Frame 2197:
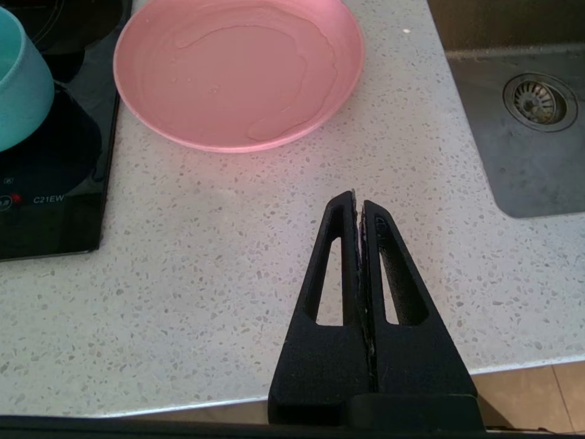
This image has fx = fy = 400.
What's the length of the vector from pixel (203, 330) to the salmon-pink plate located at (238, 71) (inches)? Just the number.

9

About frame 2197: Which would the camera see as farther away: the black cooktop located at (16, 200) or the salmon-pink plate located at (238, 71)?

salmon-pink plate

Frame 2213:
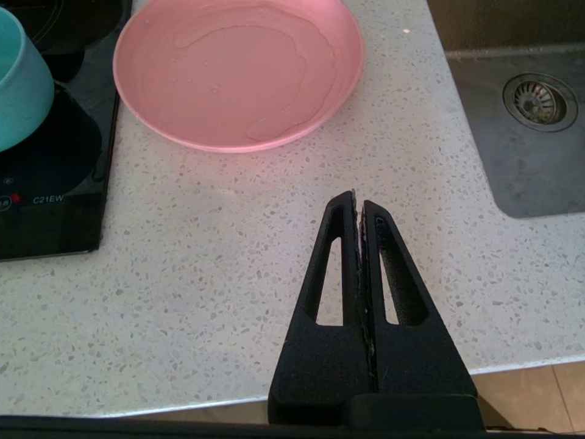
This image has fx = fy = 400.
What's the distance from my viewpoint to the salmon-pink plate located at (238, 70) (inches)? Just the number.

14

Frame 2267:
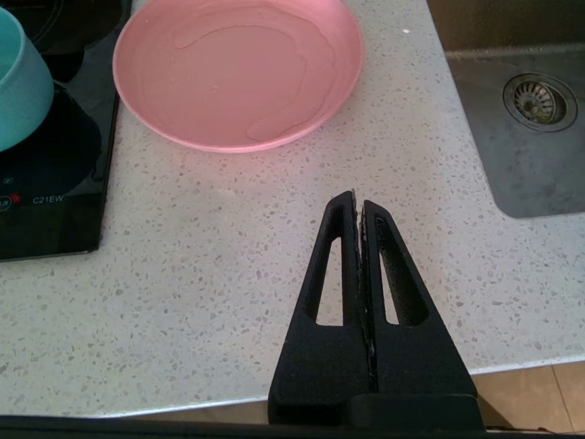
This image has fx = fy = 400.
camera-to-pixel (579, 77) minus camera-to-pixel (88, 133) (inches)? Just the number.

11

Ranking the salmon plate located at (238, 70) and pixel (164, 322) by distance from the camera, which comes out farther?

salmon plate located at (238, 70)

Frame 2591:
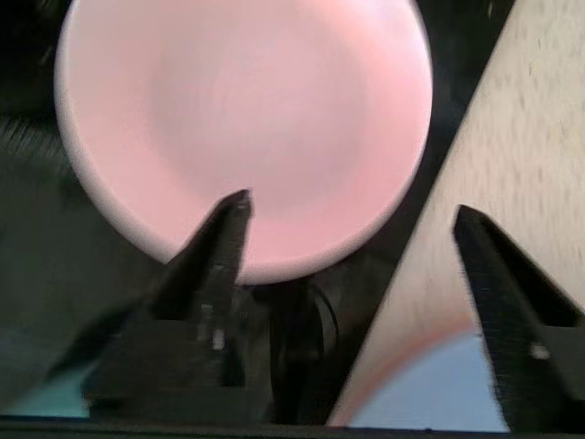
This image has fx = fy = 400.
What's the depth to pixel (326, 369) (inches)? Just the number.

8

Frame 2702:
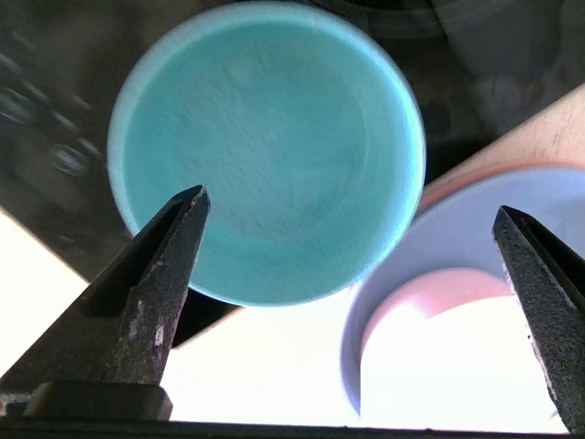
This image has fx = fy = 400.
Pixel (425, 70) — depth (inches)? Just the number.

8

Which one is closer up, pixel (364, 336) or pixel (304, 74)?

pixel (304, 74)

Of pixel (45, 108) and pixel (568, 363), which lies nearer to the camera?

pixel (568, 363)

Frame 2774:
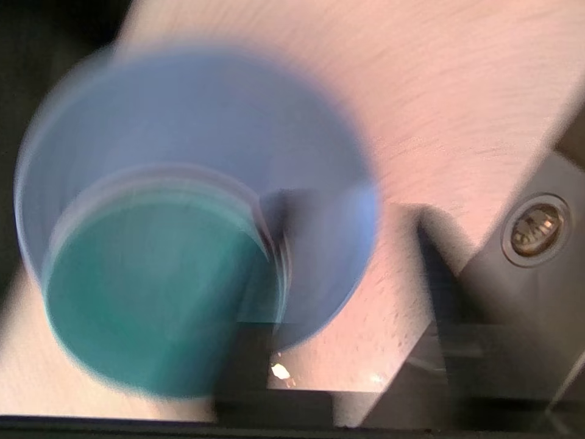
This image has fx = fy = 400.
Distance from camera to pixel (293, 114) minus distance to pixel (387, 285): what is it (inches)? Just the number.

-2

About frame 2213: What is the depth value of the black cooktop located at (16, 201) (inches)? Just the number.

12

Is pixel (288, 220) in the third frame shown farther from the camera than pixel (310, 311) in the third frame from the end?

Yes.

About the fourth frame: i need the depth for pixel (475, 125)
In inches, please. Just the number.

8

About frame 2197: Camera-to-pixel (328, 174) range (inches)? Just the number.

12

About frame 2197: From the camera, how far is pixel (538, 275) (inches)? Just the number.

11

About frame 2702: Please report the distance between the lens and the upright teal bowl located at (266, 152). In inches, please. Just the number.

7

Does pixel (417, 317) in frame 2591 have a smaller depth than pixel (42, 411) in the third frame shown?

Yes.

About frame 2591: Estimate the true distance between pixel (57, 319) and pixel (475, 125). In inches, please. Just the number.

9

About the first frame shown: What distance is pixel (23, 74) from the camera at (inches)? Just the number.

11

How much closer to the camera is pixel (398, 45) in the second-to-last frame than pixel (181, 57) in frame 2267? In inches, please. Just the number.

7

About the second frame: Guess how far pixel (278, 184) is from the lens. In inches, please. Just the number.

12

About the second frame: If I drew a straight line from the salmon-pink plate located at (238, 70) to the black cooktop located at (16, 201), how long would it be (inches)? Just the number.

8

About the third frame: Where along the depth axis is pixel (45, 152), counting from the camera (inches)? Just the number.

13

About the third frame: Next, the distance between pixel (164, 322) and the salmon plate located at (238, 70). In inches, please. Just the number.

9

